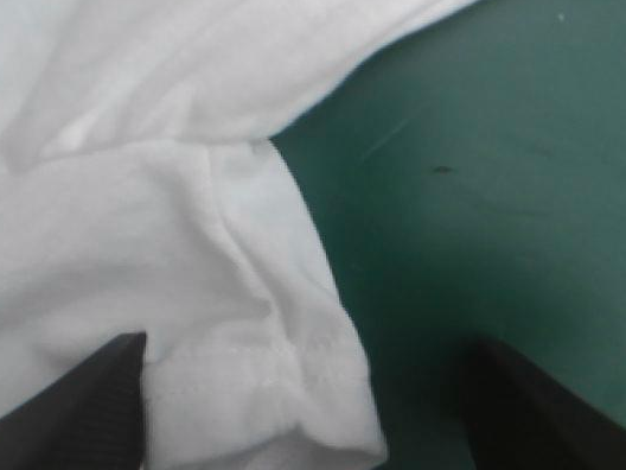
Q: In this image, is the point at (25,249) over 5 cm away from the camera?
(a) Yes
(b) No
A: a
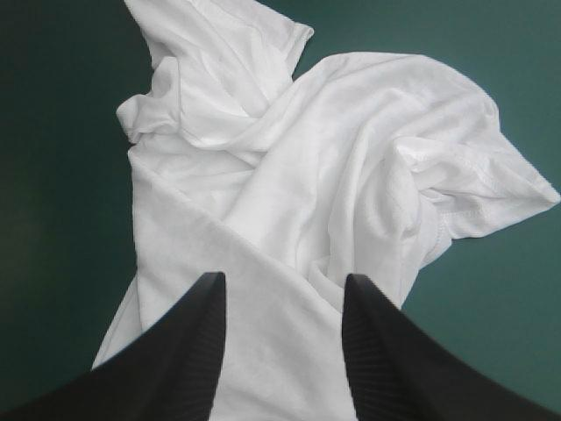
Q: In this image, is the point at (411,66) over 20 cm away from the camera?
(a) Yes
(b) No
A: a
